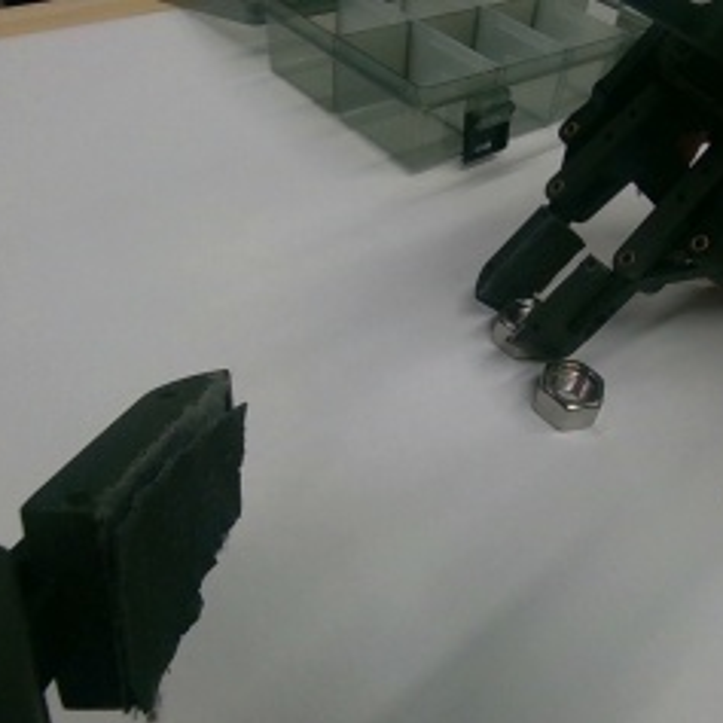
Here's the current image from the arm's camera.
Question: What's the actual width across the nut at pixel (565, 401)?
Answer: Around 2.3 cm.

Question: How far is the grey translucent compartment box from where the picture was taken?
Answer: Around 29.1 cm.

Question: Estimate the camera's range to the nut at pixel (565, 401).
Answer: Around 22.1 cm.

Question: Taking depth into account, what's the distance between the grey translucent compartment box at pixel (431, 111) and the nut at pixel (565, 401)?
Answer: Around 15.0 cm.

